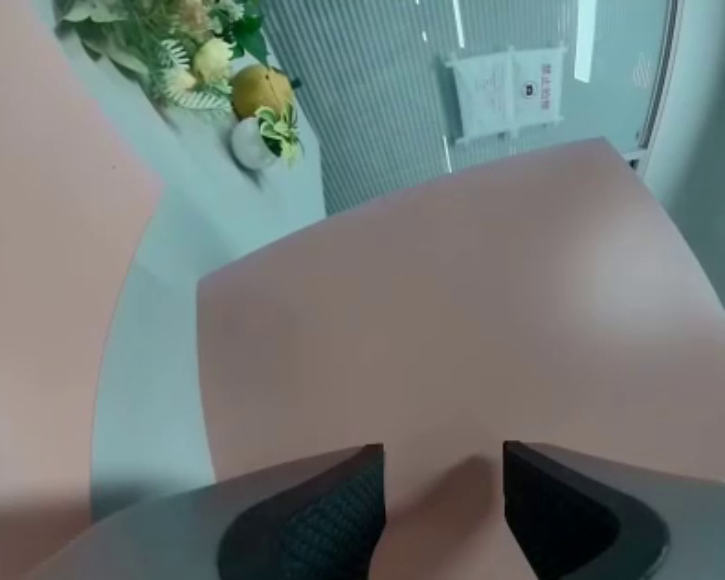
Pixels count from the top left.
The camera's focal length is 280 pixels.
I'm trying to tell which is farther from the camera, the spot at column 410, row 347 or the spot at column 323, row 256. the spot at column 323, row 256
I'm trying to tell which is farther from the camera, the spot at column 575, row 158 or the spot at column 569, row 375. the spot at column 575, row 158
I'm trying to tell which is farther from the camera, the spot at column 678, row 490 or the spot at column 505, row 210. the spot at column 505, row 210
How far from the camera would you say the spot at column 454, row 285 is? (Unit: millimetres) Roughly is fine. 137 millimetres
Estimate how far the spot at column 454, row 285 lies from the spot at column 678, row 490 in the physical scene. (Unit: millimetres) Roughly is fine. 123 millimetres
